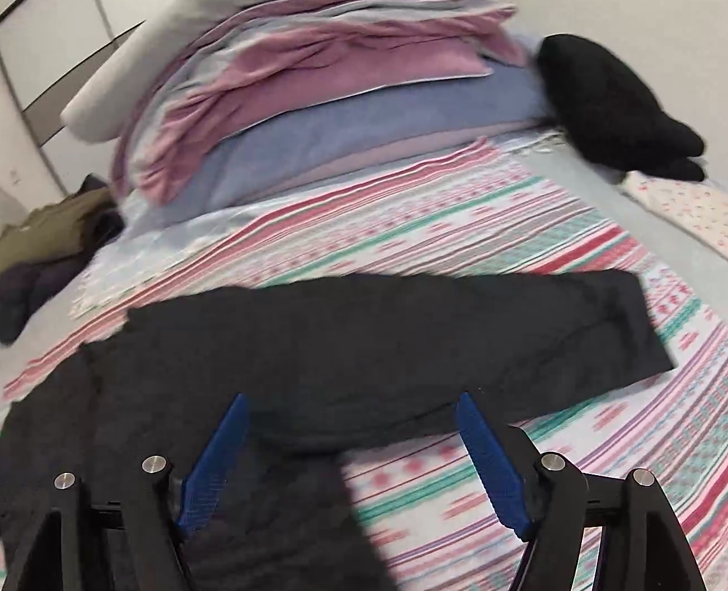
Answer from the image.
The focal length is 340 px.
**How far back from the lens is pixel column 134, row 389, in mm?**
332 millimetres

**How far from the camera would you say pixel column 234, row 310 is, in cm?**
37.6 centimetres

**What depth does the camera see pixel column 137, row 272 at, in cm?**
57.3 centimetres

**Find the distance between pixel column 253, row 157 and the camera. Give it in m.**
0.571 metres

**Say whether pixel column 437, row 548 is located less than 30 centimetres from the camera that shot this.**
Yes

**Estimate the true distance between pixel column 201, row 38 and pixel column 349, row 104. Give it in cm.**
29.1 centimetres

